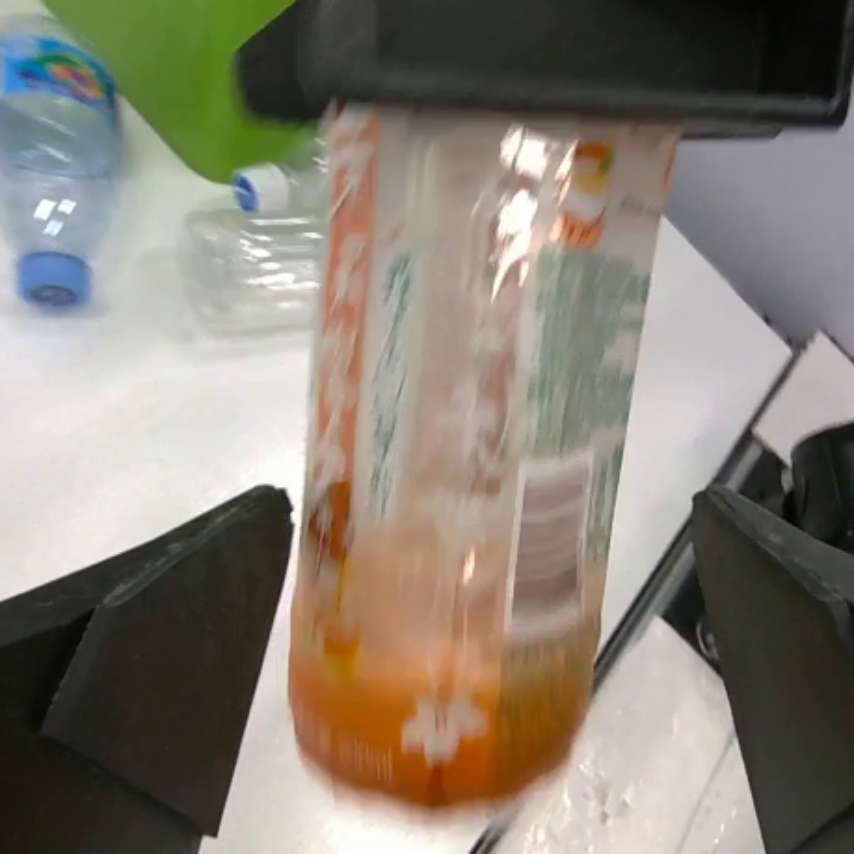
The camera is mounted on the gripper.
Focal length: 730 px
- To carry something from the orange bottle located at (460, 464) over to the crumpled white-capped bottle located at (280, 188), which direction in the camera image does the arm travel, left or right?
= left
- From the camera's view, which side of the orange bottle located at (460, 464) should you push, right or left, to slide it toward the crumpled white-capped bottle located at (280, 188)?
= right
- Hooking the green bin located at (162, 36) and towing it leftward across the picture would take it which way, toward the centre or away from the centre?
= away from the centre
- Were the two exactly the same model, which would appear tinier in this gripper's view, the orange bottle located at (460, 464) or the crumpled white-capped bottle located at (280, 188)?
= the crumpled white-capped bottle
- Using a camera frame where z increases straight out from the lens, is the z value of the crumpled white-capped bottle located at (280, 188) larger than that of the orange bottle located at (460, 464)?
= yes
- If pixels are streamed from the bottom row upward, does the crumpled white-capped bottle located at (280, 188) arrive before the orange bottle located at (460, 464)?
= no
